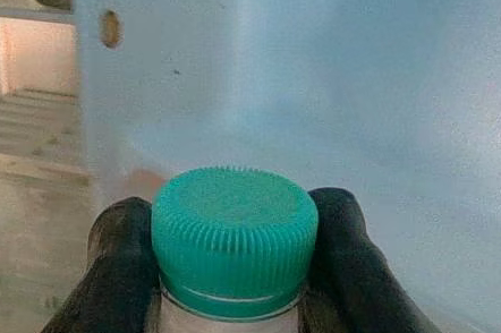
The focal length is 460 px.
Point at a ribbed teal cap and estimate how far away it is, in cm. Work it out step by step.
Position in the image: (234, 230)
Edges: (152, 233), (312, 253)
Apparent span = sqrt((312 - 152)^2 + (253 - 233)^2) = 161 px
True span: about 2.8 cm
Depth = focal length * true span / apparent span = 460 * 2.8 / 161 = 8.0 cm
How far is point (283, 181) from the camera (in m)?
0.090
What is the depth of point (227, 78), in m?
0.221
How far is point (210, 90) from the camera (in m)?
0.220
